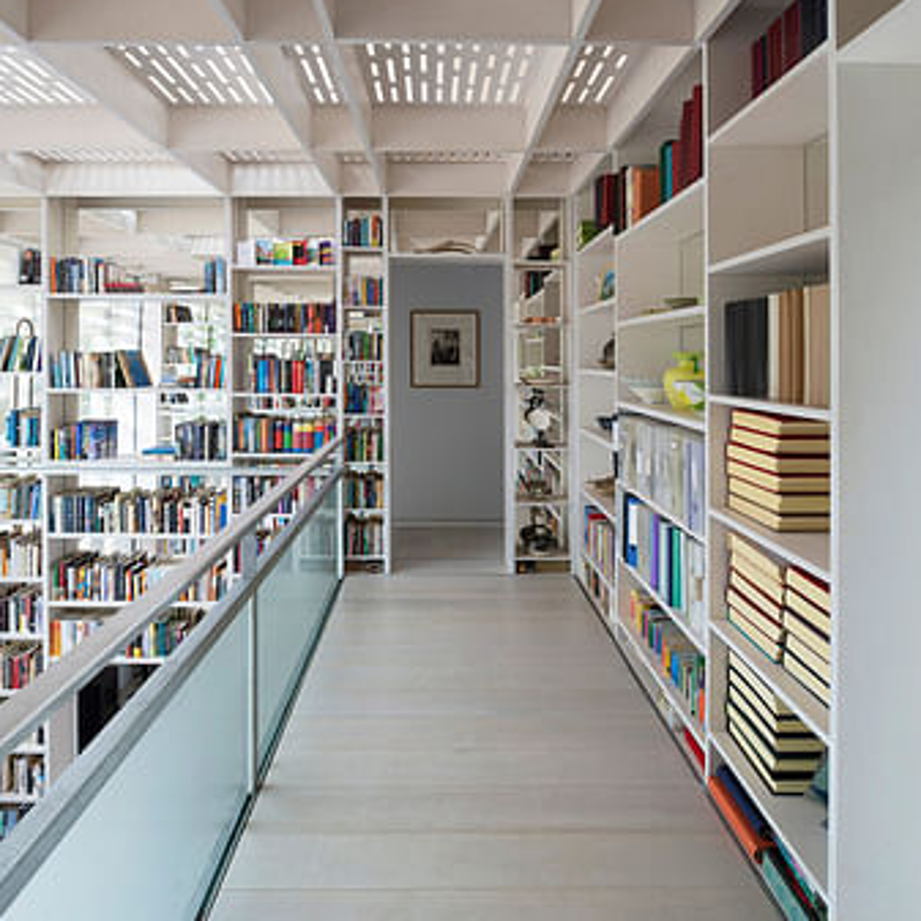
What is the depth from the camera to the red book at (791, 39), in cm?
199.0
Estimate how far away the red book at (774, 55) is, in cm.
210.4
